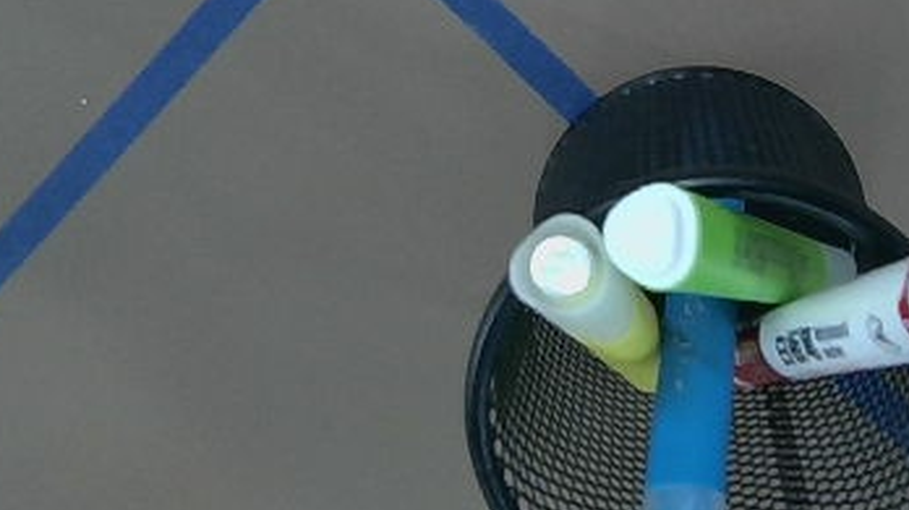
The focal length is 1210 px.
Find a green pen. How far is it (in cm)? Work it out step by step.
Pixel: (672, 236)
Opposite edges: (713, 293), (743, 215)
Apparent size = √((743 - 713)² + (293 - 215)²) = 84 px
Actual size ≈ 1.3 cm
Distance from the camera = focal length × actual size / apparent size = 1210 × 1.3 / 84 = 18.7 cm
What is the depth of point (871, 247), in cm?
20.8
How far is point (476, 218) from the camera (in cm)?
30.4
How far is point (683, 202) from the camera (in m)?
0.172
